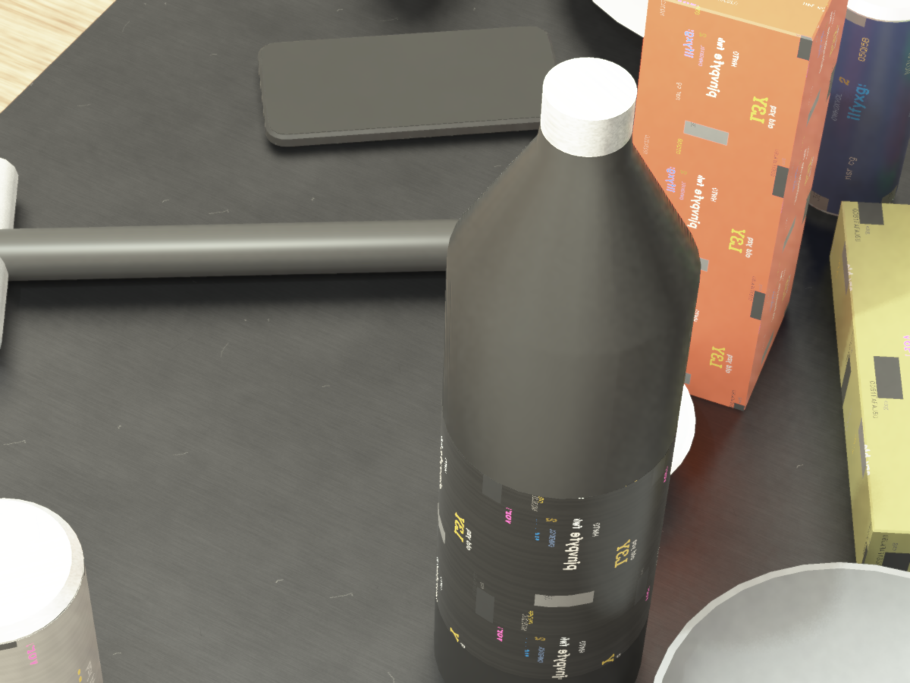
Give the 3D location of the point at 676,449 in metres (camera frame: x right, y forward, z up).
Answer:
(0.098, 1.007, -0.048)

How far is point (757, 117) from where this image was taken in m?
0.923

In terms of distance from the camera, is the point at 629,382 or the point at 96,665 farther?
the point at 96,665

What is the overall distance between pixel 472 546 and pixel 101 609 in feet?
0.636

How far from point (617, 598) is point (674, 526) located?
13.6 centimetres

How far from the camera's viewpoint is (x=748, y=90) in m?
0.915

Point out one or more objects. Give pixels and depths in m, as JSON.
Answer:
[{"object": "bottle", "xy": [560, 398], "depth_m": 0.776}]

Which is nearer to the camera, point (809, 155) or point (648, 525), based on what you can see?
point (648, 525)

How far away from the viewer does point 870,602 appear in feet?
3.077

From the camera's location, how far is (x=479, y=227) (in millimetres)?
770

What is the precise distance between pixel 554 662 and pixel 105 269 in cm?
32.0

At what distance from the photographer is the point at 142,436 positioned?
3.382 ft

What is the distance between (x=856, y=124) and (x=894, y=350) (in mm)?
124

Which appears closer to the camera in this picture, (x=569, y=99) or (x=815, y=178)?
(x=569, y=99)

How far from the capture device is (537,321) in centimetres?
75.7

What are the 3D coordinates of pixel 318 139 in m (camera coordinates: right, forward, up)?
(-0.070, 1.159, 0.103)

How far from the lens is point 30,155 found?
115.2 cm

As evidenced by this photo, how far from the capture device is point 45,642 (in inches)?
32.47
